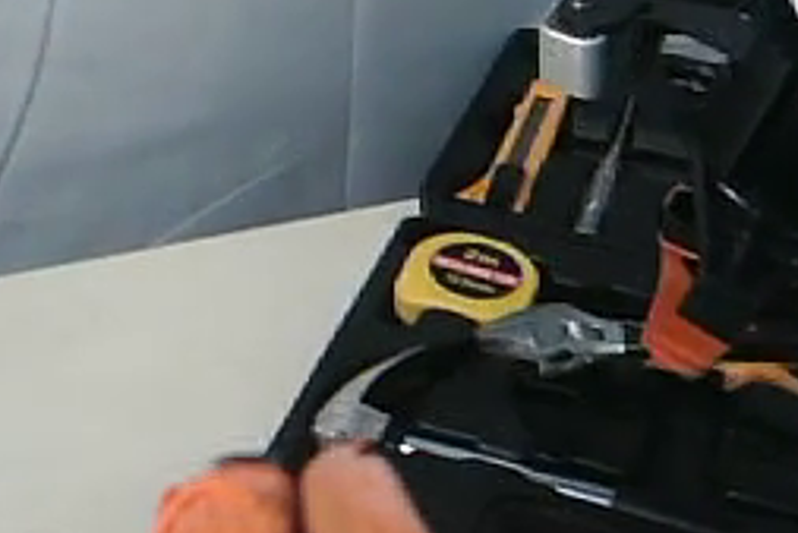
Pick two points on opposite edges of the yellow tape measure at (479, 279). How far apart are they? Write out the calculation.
Actual span ~ 6.2 cm
Edges: (399, 279), (537, 279)
Span in pixels = 537 - 399 = 138 px
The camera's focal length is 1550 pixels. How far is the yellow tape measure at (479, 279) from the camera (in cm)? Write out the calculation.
Distance from the camera = focal length * actual span / span in pixels = 1550 * 6.2 / 138 = 69.6 cm
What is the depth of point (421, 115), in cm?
92.8
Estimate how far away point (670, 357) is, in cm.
62.6
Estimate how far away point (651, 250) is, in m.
0.724
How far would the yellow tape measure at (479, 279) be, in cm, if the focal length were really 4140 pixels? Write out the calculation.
Distance from the camera = focal length * actual span / span in pixels = 4140 * 6.2 / 138 = 186.0 cm
